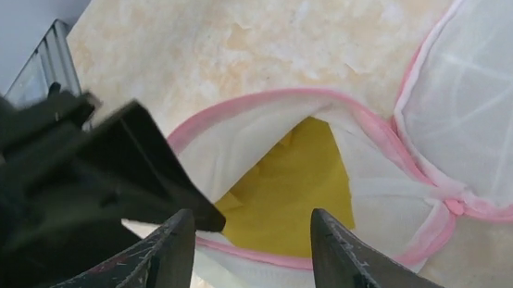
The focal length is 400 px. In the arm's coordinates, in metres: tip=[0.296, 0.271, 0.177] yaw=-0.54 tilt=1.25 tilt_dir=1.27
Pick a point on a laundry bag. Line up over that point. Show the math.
Laundry bag: pixel (474, 169)
Going straight down, the gripper lands at: (392, 251)
Error right in the image ≈ 0.061 m
Error up in the image ≈ 0.045 m
Image right, in the arm's axes = (cos(yaw), sin(yaw)) = (cos(-0.54), sin(-0.54)) = (0.858, -0.514)
Image up, in the arm's axes = (-sin(yaw), cos(yaw)) = (0.514, 0.858)
Move = error right × image right + error up × image up = 0.061 × (0.858, -0.514) + 0.045 × (0.514, 0.858) = (0.075, 0.007) m
Target = tip + move = (0.296, 0.271) + (0.075, 0.007) = (0.371, 0.278) m
Distance to move = √(0.075² + 0.007²) = 0.075 m
Lined up before moving (within 0.02 m)? 0.075 ≥ 0.02, so no
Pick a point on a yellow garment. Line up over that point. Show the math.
Yellow garment: pixel (294, 182)
Going straight down, the gripper lands at: (392, 251)
Error right in the image ≈ -0.046 m
Error up in the image ≈ 0.044 m
Image right, in the arm's axes = (cos(yaw), sin(yaw)) = (cos(-0.54), sin(-0.54)) = (0.858, -0.514)
Image up, in the arm's axes = (-sin(yaw), cos(yaw)) = (0.514, 0.858)
Move = error right × image right + error up × image up = -0.046 × (0.858, -0.514) + 0.044 × (0.514, 0.858) = (-0.017, 0.061) m
Target = tip + move = (0.296, 0.271) + (-0.017, 0.061) = (0.279, 0.332) m
Distance to move = √((-0.017)² + 0.061²) = 0.063 m
Lined up before moving (within 0.02 m)? 0.063 ≥ 0.02, so no
